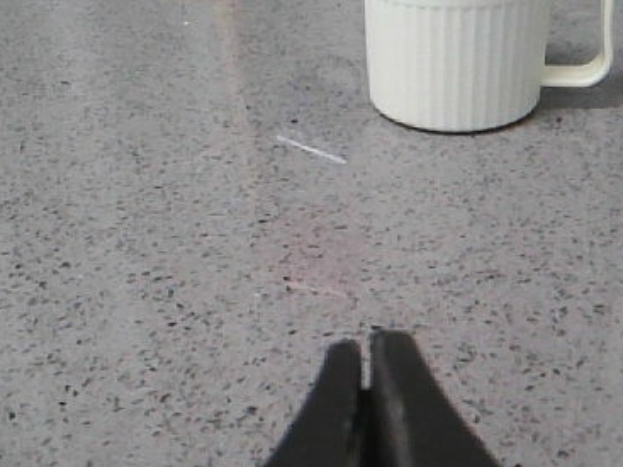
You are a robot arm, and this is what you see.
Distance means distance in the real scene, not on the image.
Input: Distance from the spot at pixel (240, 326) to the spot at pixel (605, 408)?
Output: about 102 millimeters
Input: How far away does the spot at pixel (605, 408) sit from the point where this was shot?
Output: about 210 millimeters
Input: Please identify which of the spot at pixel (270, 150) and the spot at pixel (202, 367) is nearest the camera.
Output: the spot at pixel (202, 367)
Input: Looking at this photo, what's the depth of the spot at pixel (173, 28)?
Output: about 473 millimeters
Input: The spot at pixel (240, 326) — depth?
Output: about 245 millimeters
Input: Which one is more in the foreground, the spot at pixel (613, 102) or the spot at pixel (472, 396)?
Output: the spot at pixel (472, 396)
